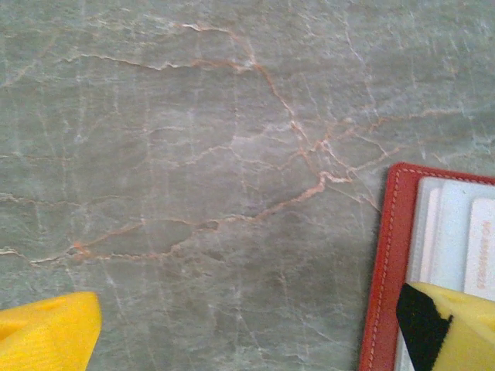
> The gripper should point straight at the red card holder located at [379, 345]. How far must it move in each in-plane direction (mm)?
Just 58 mm to the right and 49 mm down.
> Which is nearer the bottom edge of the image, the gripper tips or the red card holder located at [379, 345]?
The red card holder located at [379, 345] is nearer the bottom of the image than the gripper tips.
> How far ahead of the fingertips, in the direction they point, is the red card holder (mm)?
Still 21 mm.
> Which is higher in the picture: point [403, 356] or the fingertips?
In the picture, the fingertips appear higher than point [403, 356].
